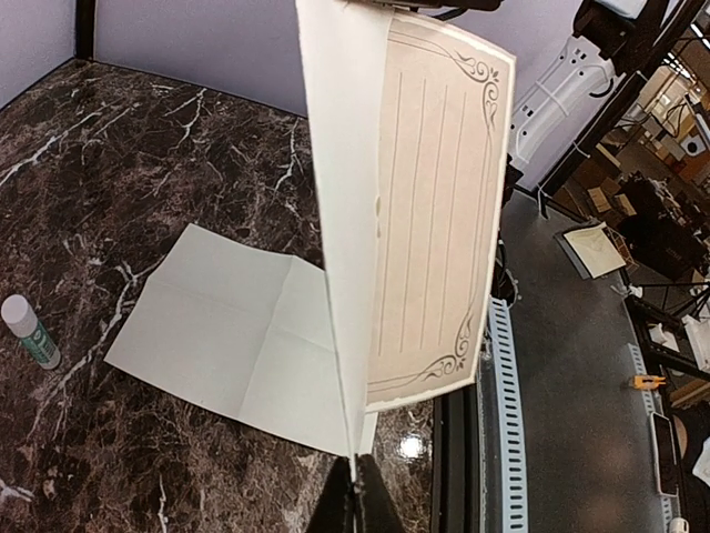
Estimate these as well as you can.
the point at column 303, row 359 depth estimate: 0.352 m
the point at column 206, row 370 vs the point at column 48, row 50 nearer camera: the point at column 206, row 370
the point at column 570, row 185 to the point at column 90, row 129 straight line: 3.481 m
3D dist the point at column 206, row 370 to the point at column 399, row 360: 0.210 m
viewer distance to the point at column 570, row 185: 2.933 m
the point at column 470, row 159 distance from viewpoint: 0.169 m
depth reading for the point at column 399, row 360: 0.172 m
